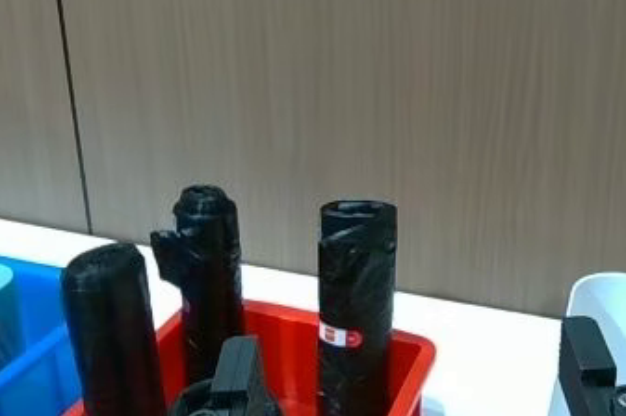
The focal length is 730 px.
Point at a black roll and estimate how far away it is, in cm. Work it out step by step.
Position in the image: (103, 285)
Edge pixels: (81, 396), (161, 387)
Span in the image = √((161 − 81)² + (396 − 387)²) = 81 px
Actual span ≈ 3.9 cm
Distance = focal length × actual span ÷ span in the image = 730 × 3.9 ÷ 81 = 35.1 cm
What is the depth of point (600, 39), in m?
0.542
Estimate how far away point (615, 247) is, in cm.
58.7
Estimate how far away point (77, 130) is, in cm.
71.5
